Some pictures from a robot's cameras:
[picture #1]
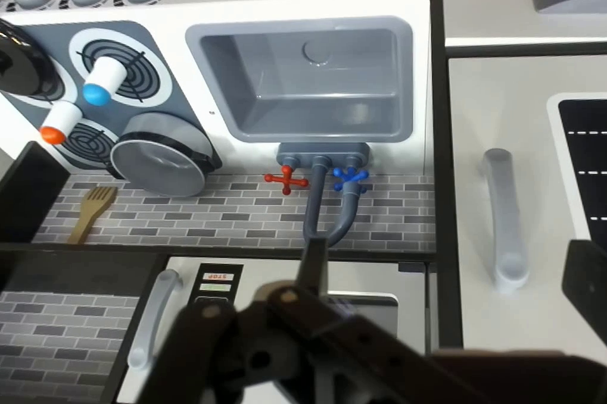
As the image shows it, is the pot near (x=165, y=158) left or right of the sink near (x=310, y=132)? left
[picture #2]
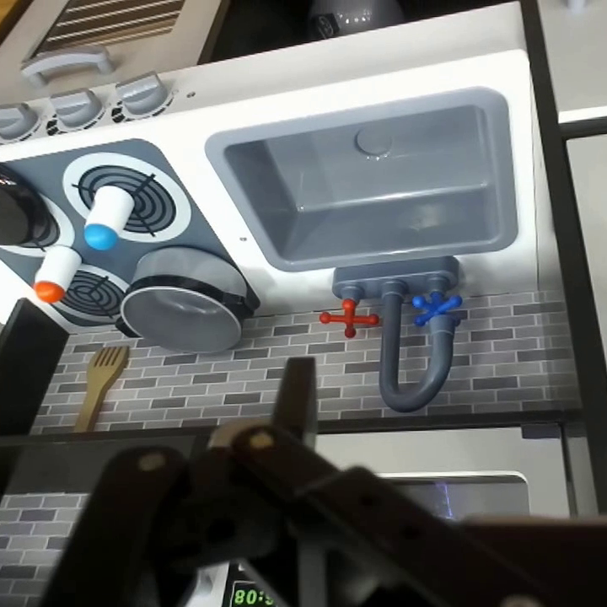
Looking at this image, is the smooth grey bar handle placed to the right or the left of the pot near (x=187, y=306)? left
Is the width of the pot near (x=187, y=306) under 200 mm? yes
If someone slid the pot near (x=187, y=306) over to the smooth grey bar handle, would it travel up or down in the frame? up
